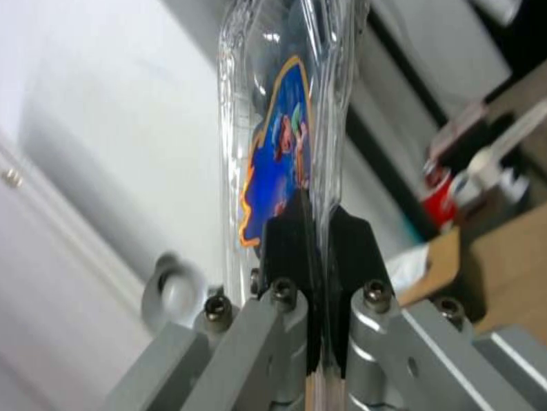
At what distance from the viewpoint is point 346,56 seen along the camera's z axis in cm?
12.9

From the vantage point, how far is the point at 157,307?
0.613 m

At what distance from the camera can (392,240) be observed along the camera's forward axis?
31.36 inches

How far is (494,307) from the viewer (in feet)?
1.619

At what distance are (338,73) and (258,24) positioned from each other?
0.186 ft

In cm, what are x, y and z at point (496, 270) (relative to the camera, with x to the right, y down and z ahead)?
(36.0, 7.9, 52.4)

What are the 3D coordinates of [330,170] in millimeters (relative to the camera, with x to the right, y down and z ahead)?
(22, -10, 127)

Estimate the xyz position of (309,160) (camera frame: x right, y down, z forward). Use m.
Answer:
(0.015, -0.013, 0.134)

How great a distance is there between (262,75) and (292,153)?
38 millimetres

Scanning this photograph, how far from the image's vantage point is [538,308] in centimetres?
43.8

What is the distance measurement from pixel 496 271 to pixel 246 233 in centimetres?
52.3

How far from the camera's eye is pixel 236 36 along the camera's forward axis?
0.180 m

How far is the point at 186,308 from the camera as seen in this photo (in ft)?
2.079

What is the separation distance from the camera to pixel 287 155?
0.475 ft

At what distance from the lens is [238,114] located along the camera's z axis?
17.6 centimetres
